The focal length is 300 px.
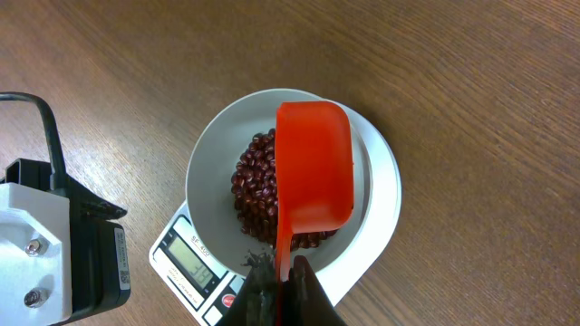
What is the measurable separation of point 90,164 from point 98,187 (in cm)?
3.1

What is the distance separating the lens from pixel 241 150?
9.15 inches

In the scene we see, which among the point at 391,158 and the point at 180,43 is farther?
the point at 180,43

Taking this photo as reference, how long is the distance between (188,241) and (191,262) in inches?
0.73

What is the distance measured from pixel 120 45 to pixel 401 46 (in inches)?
12.39

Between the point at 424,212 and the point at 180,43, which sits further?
the point at 180,43

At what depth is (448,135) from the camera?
23.8 centimetres

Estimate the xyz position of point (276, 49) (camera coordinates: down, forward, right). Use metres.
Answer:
(-0.112, 0.291, -0.011)

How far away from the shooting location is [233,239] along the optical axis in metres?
0.209

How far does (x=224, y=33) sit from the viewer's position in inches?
12.23

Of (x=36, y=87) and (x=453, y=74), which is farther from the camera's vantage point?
(x=36, y=87)

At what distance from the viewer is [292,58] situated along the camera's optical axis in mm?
285

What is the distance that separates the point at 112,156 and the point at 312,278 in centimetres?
32.2

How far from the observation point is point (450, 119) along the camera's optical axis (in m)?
0.239

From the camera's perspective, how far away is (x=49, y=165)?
0.184 m

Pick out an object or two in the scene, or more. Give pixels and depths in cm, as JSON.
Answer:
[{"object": "scale", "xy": [385, 194], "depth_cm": 20.7}, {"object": "red scoop", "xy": [313, 163], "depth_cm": 9.7}, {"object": "bowl", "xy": [213, 158], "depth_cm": 21.2}, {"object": "beans", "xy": [256, 185], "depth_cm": 22.5}]

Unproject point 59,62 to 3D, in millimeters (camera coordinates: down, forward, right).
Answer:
(-128, 370, -290)

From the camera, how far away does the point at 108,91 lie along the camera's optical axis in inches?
13.43
